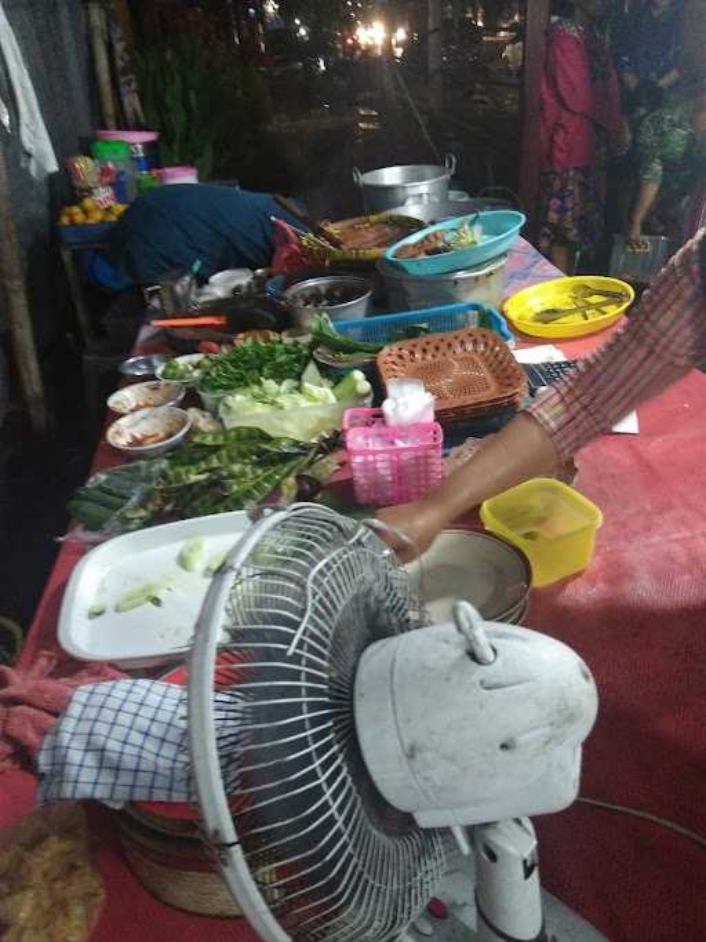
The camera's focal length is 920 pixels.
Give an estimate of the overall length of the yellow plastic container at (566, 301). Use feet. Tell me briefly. That's around 0.8 feet.
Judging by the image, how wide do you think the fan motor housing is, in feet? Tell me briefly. About 0.5 feet, judging by the image.
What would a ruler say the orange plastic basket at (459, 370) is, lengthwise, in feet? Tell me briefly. Approximately 0.8 feet.
